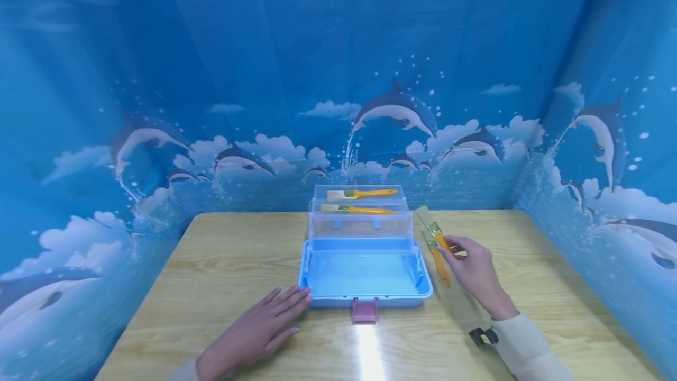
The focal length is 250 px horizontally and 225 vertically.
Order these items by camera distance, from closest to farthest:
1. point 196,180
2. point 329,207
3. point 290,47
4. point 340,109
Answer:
point 290,47, point 340,109, point 329,207, point 196,180

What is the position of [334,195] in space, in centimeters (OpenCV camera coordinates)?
(-1.3, 1.2, 65.3)

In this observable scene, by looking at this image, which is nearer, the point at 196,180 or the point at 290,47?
the point at 290,47

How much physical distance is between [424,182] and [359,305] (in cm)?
39.4

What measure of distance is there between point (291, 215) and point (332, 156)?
0.836 feet

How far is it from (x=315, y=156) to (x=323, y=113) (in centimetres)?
12.6

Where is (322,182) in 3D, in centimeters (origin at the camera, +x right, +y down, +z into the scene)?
(-4.6, -2.7, 69.3)

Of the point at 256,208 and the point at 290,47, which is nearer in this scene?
the point at 290,47

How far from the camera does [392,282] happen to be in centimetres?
57.6

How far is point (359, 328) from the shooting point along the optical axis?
505 millimetres

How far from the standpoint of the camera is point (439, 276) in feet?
1.94

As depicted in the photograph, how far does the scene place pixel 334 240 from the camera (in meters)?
0.59

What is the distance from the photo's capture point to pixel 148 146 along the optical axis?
0.57 meters

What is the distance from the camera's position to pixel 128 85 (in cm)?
49.5

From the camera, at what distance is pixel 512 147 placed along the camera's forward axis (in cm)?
62.6

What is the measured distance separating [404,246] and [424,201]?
20.1cm

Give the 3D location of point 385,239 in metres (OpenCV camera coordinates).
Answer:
(0.110, 0.128, 0.599)

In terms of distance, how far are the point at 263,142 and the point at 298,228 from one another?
0.28 metres

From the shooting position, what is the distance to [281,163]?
0.64 m

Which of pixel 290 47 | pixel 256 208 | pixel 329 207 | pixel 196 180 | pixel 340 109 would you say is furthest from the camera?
pixel 256 208

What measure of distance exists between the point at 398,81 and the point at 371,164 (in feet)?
0.74

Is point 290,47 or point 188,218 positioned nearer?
point 290,47

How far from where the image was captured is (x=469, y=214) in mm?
770
